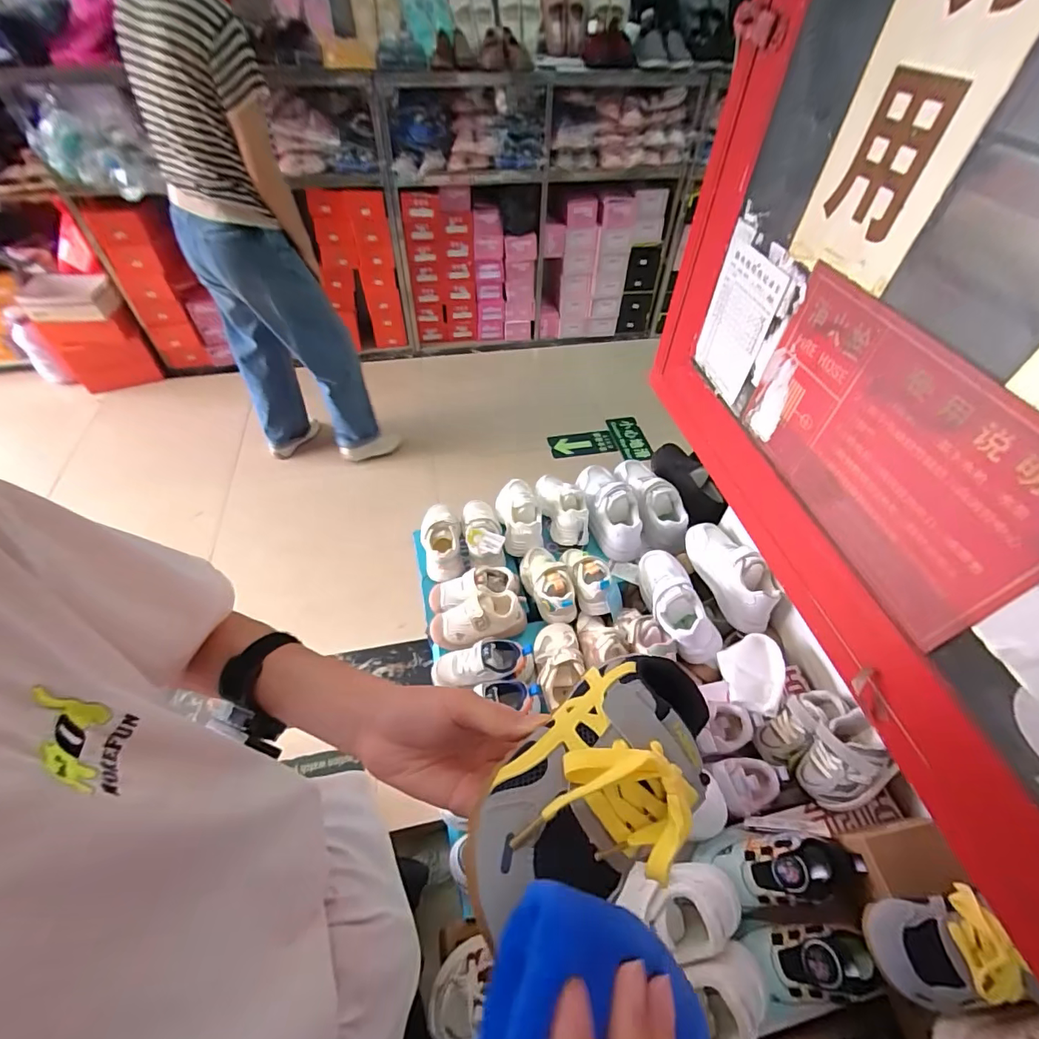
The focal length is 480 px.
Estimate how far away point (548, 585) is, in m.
0.857
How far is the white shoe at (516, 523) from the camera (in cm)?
98.8
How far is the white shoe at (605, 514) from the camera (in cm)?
99.3
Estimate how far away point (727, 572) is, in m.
0.805
